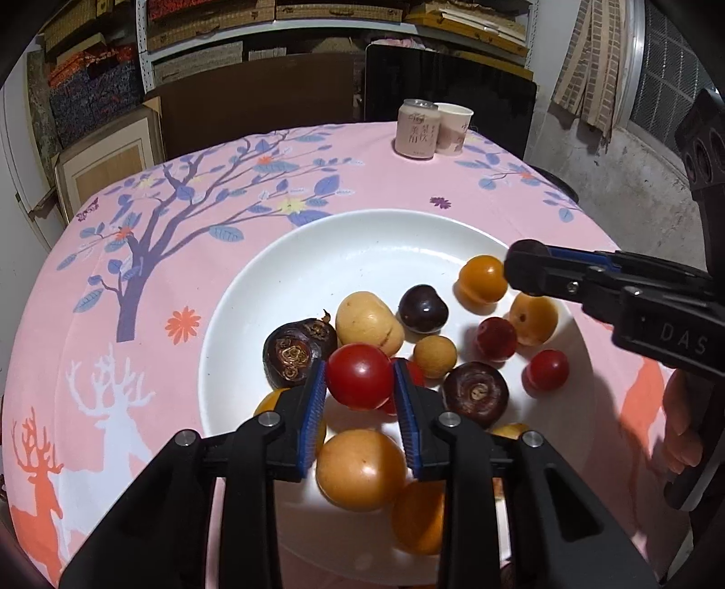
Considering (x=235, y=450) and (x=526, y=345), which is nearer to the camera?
(x=235, y=450)

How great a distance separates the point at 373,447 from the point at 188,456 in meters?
0.082

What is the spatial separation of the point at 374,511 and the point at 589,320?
0.260m

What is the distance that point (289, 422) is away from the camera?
0.256 feet

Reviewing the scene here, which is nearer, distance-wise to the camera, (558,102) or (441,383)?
(441,383)

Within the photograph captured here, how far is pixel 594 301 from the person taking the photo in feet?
0.273

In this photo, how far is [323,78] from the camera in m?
0.887

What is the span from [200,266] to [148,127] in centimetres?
108.1

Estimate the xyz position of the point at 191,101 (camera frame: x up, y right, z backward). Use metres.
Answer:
(0.797, -0.676, -0.764)

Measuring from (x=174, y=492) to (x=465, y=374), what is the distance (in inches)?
5.85

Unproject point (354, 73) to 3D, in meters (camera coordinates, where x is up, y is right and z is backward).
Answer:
(0.956, -0.018, -0.898)

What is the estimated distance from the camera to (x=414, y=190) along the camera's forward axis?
0.326 meters

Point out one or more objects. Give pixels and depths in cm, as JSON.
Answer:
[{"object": "orange fruit", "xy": [482, 280], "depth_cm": 18.5}, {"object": "white plate", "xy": [316, 253], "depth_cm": 21.0}, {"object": "red cherry tomato", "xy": [360, 383], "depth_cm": 10.6}]

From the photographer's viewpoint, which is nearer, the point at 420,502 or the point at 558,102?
the point at 420,502

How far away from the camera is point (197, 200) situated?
299mm

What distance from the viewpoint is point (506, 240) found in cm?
27.6

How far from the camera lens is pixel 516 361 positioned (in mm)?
177

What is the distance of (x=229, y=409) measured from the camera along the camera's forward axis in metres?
0.129
